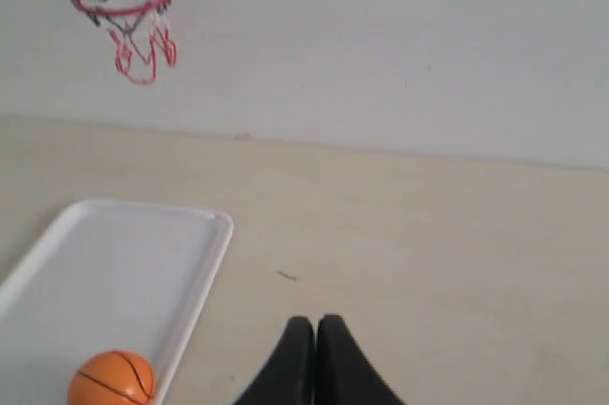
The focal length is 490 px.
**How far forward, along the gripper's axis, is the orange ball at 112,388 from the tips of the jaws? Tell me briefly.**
About 185 mm, forward only.

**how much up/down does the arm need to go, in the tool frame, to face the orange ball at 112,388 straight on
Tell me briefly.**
The orange ball at 112,388 is 159 mm down.

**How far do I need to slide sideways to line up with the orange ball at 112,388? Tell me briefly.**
For the orange ball at 112,388: 141 mm to the left.

